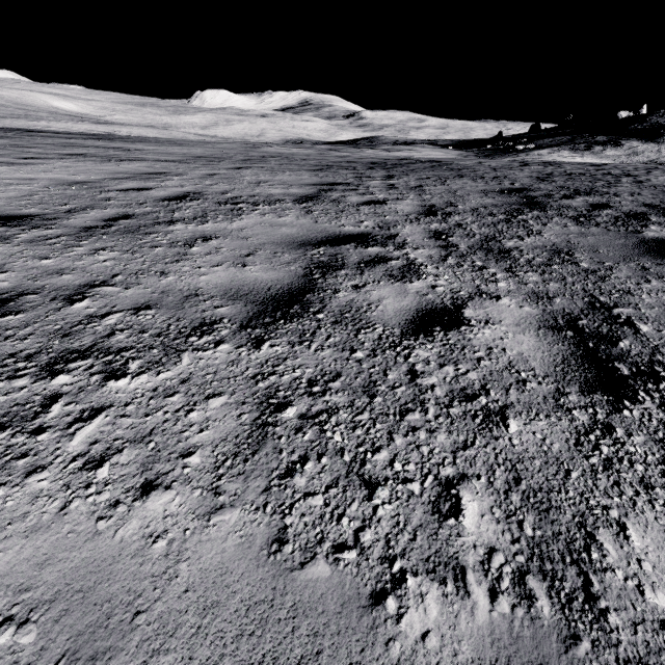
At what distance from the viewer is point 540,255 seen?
3.83m

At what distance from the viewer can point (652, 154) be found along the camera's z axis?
2839 centimetres

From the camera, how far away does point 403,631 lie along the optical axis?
944 millimetres

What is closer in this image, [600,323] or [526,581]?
[526,581]

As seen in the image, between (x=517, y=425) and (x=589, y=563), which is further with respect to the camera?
(x=517, y=425)

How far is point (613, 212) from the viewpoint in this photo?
5574mm

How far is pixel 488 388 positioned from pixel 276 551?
53.8 inches

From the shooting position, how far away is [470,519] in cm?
123

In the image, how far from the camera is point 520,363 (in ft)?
6.81

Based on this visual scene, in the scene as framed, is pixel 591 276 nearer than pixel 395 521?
No

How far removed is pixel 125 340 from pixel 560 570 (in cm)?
234

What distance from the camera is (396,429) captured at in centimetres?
156

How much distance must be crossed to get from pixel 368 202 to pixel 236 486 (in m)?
5.63

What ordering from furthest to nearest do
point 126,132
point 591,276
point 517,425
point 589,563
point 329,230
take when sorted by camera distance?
point 126,132 → point 329,230 → point 591,276 → point 517,425 → point 589,563

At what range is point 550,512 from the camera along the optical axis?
127 cm

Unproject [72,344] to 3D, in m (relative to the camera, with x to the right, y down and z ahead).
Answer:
(-1.53, 0.07, 1.96)

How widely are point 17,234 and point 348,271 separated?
3.51 m

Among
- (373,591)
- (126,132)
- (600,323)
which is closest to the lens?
(373,591)

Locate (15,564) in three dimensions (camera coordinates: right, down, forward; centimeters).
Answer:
(-97, 71, 102)

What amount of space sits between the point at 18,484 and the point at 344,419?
1.28 metres

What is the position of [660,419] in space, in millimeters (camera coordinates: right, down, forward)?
(1708, 452, 1732)

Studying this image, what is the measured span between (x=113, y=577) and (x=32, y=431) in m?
0.82

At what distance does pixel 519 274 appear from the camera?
335 cm
